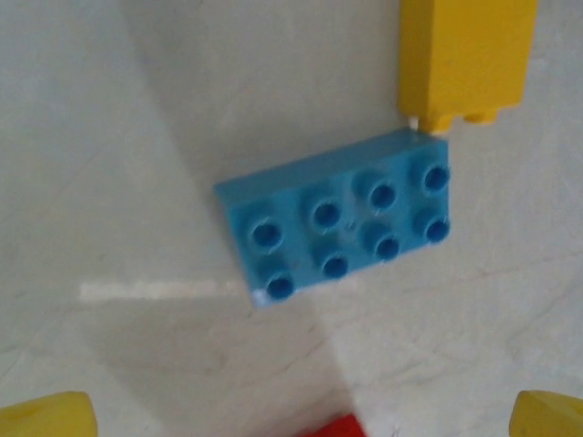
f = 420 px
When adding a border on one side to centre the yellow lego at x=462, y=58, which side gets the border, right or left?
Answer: Right.
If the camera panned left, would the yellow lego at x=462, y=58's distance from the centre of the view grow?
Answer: Yes.
